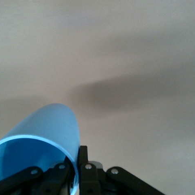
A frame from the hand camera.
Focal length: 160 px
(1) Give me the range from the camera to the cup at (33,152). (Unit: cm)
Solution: 18.6
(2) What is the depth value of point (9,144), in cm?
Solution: 15.9
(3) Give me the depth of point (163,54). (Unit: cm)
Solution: 31.2
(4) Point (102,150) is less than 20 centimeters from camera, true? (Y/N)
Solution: N
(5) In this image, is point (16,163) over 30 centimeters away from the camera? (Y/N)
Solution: N
